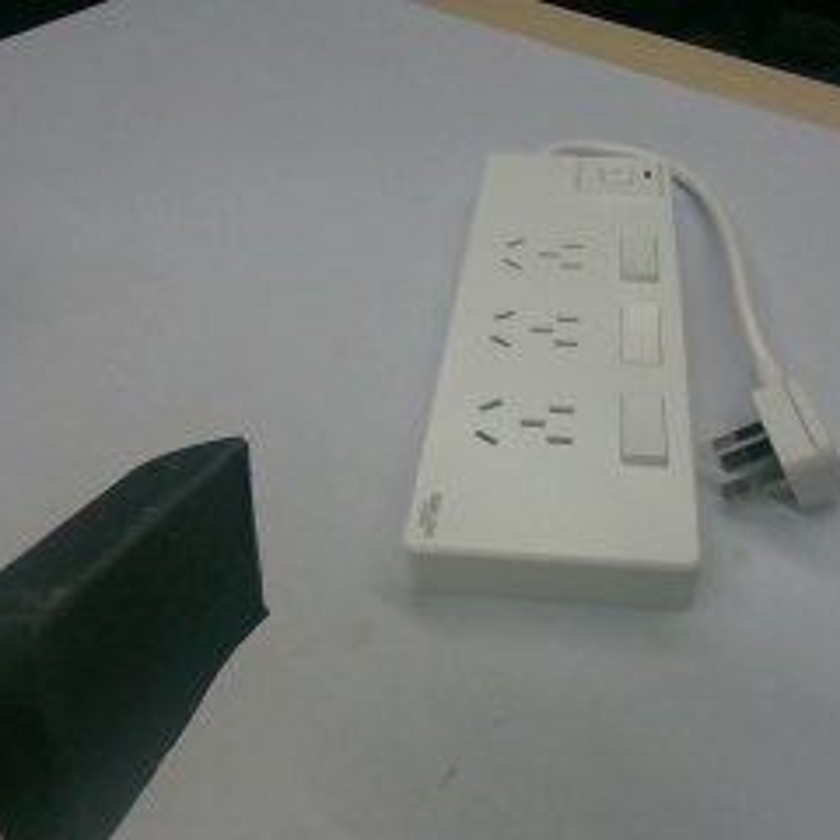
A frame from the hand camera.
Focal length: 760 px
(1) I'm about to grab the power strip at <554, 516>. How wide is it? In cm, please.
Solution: 8.3 centimeters
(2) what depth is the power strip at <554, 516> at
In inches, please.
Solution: 8.8 inches
